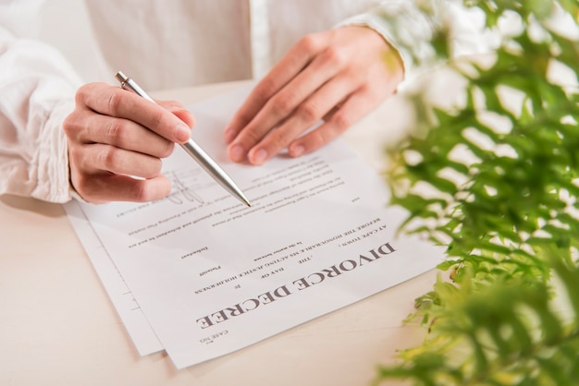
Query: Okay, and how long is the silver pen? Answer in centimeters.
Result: Looks like 12.5 centimetres.
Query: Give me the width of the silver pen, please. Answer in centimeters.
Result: That'd be about 0.8 centimetres.
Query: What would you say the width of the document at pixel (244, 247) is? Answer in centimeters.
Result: 22.6 centimetres, roughly.
